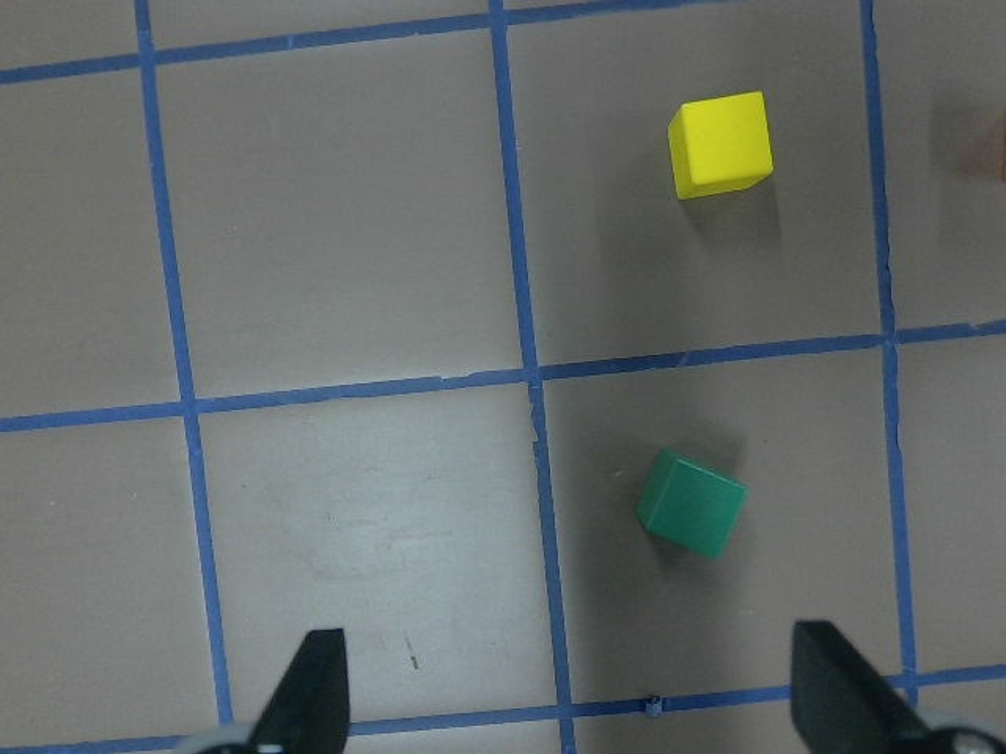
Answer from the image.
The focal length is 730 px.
1. Say someone nudges the green block at (689, 506) straight toward the middle of the picture. Would it slide right or left?
[A] left [B] right
A
2. Does dragging the green block at (689, 506) rightward take it away from the middle of the image?
[A] yes [B] no
A
3. Poking the yellow block at (720, 150) so it moves toward the image's vertical centre line: left or right side?
[A] right [B] left
A
